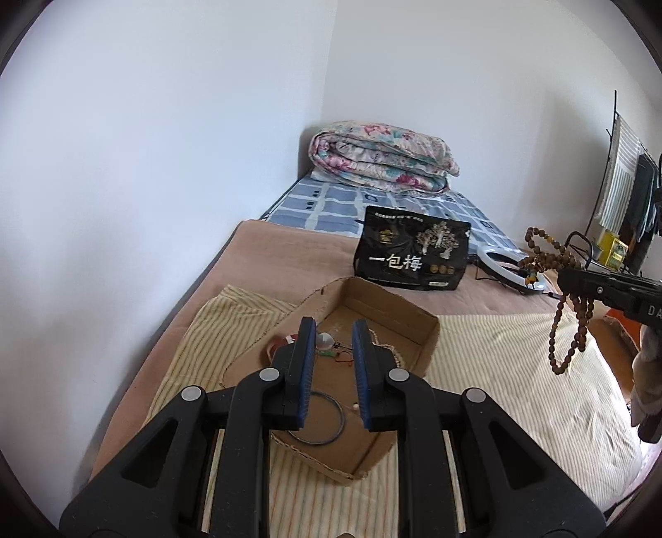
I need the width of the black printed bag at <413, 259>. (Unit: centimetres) Best guess: 15.1 centimetres.
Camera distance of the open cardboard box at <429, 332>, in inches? About 13.7 inches from the camera.
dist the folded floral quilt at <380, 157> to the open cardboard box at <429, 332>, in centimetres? 97.5 centimetres
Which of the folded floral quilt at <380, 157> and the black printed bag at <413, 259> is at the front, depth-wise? The black printed bag is the nearer one.
